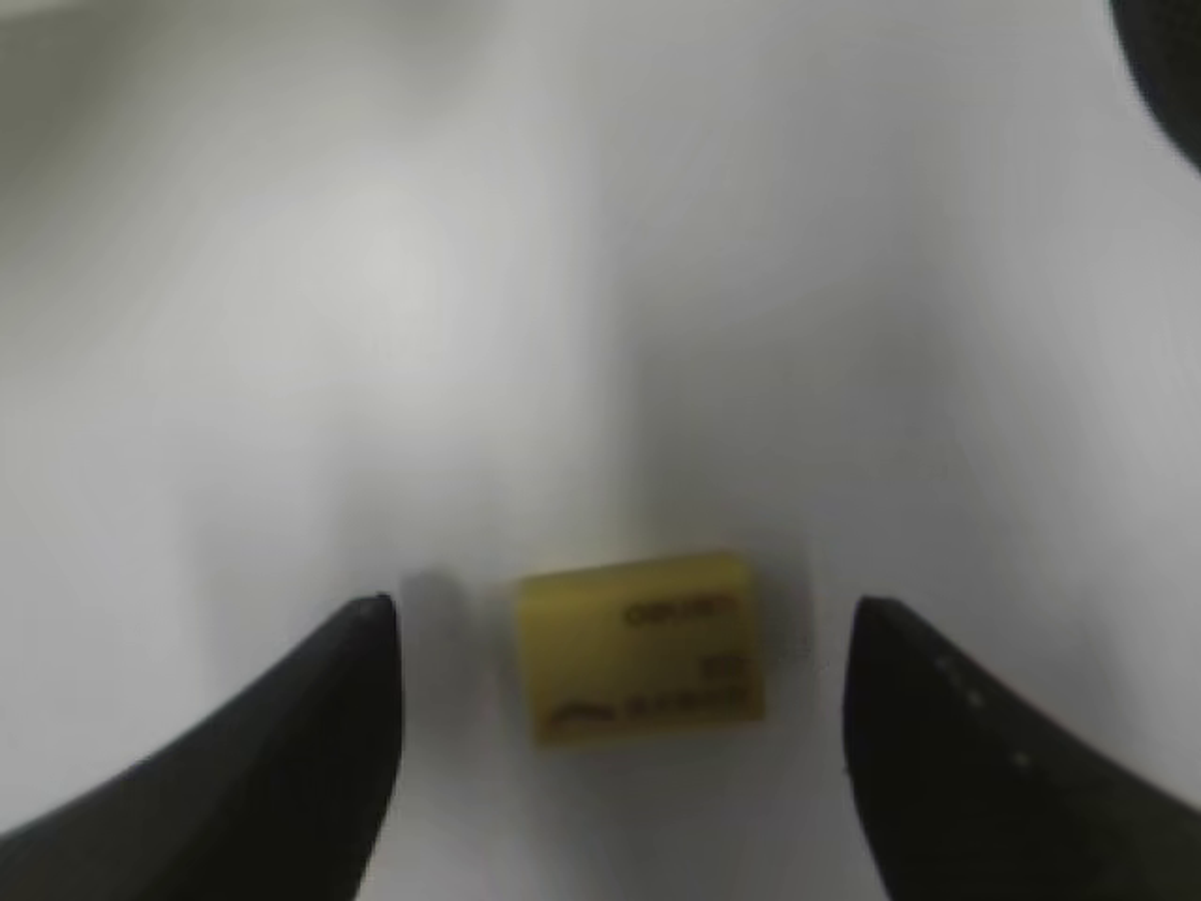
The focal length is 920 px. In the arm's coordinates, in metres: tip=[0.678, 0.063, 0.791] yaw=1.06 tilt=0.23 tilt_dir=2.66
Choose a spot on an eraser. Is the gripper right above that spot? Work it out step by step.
Eraser: pixel (642, 644)
Going straight down, the gripper lands at: (616, 651)
Offset right in the image ≈ 0.003 m
Offset up in the image ≈ 0.001 m
Image right, in the arm's axes = (cos(yaw), sin(yaw)) = (cos(1.06), sin(1.06)) = (0.489, 0.872)
Image up, in the arm's axes = (-sin(yaw), cos(yaw)) = (-0.872, 0.489)
Move = offset right × image right + offset up × image up = 0.003 × (0.489, 0.872) + 0.001 × (-0.872, 0.489) = (0.001, 0.003) m
New position = tip + move = (0.678, 0.063) + (0.001, 0.003) = (0.679, 0.066) m
Length of the move = √(0.001² + 0.003²) = 0.003 m
Lined up (within 0.02 m)? 0.003 < 0.02, so yes
